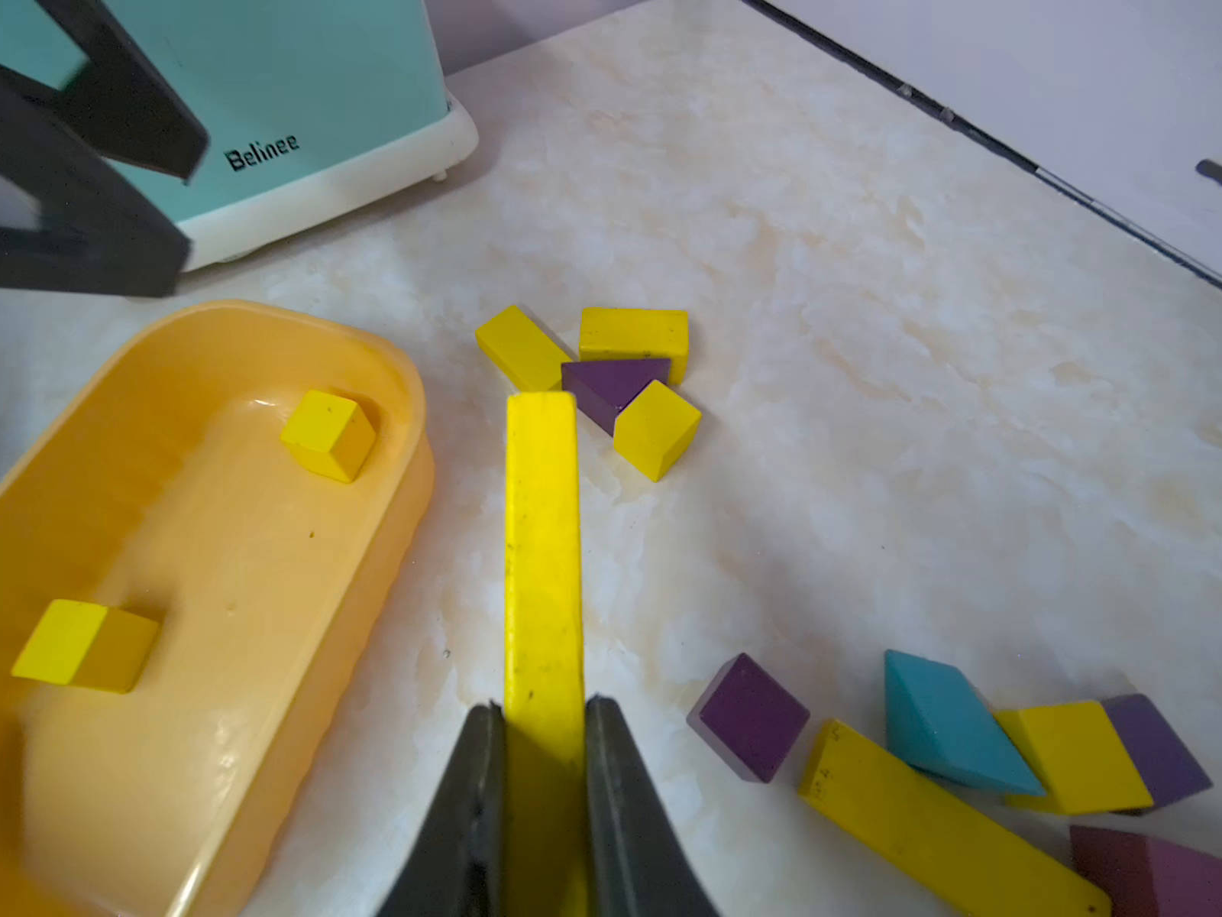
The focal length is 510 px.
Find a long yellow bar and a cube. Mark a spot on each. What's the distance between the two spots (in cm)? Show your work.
Long yellow bar: pixel (547, 851), depth ~ 8.2 cm
Cube: pixel (745, 717), depth ~ 18.7 cm
Difference across the image ~ 8.0 cm
Depth difference = 18.7 - 8.2 = 10.5 cm
Straight-line distance = sqrt(difference across the image**2 + depth difference**2) = sqrt(8.0**2 + 10.5**2) = 13.2 cm
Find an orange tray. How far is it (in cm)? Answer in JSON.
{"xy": [27, 797], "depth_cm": 21.4}
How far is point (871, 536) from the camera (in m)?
0.244
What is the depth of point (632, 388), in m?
0.259
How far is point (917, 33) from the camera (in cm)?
40.8
